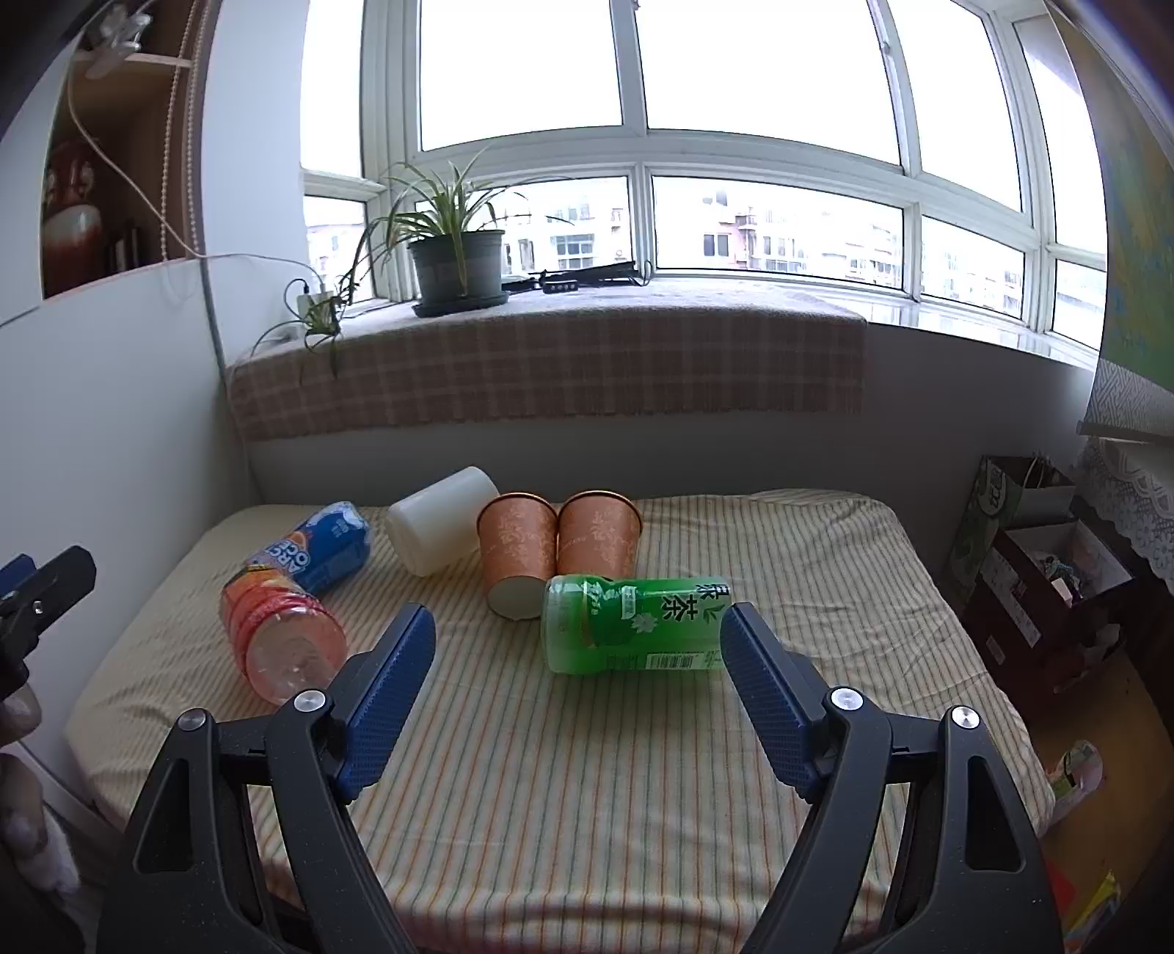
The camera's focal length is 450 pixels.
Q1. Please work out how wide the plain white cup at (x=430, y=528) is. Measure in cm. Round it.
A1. Roughly 7cm.

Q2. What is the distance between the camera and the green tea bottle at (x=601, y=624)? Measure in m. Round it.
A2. Roughly 0.25m.

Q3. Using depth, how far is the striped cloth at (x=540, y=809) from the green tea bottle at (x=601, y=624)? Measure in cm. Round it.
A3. Roughly 12cm.

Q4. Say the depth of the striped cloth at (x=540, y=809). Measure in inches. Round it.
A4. Roughly 8in.

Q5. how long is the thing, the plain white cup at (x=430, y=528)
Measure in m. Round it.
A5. Roughly 0.10m.

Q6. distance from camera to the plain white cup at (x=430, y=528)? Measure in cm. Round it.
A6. Roughly 36cm.

